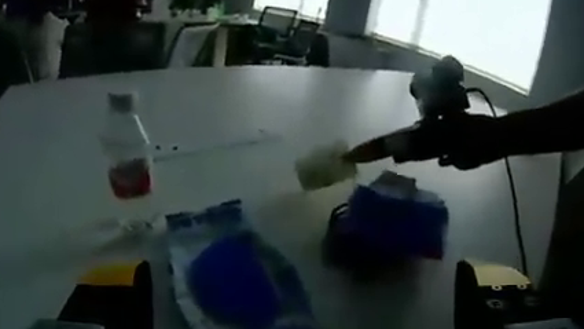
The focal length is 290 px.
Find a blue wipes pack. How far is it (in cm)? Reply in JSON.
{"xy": [235, 292], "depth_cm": 24.8}
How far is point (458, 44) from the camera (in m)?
2.043
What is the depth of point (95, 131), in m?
0.464
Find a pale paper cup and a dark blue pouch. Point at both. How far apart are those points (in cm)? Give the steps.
Pale paper cup: pixel (323, 168), depth: about 41.5 cm
Dark blue pouch: pixel (389, 216), depth: about 33.4 cm
Gap in the image plane: about 9.2 cm
Depth gap = 41.5 - 33.4 = 8.1 cm
Total distance = sqrt(gap in the image plane^2 + depth gap^2) = sqrt(9.2^2 + 8.1^2) = 12.3 cm
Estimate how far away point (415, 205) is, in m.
0.342
